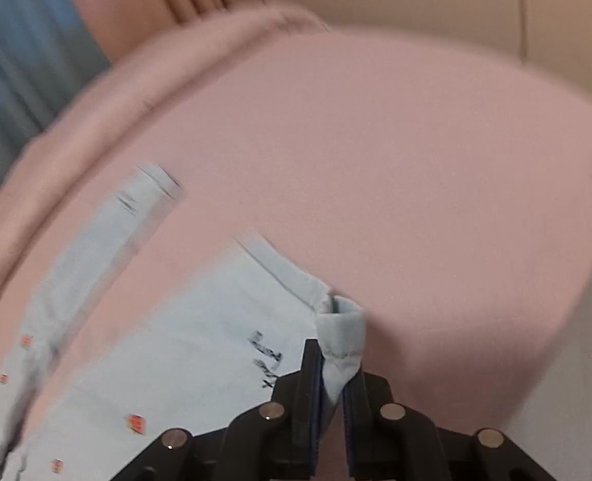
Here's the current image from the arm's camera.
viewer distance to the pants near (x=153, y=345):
20.9 cm
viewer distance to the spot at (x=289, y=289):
19.6 cm
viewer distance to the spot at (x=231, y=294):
21.0 cm
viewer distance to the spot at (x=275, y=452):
6.3 cm
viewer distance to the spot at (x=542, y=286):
13.7 cm
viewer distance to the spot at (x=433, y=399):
12.9 cm
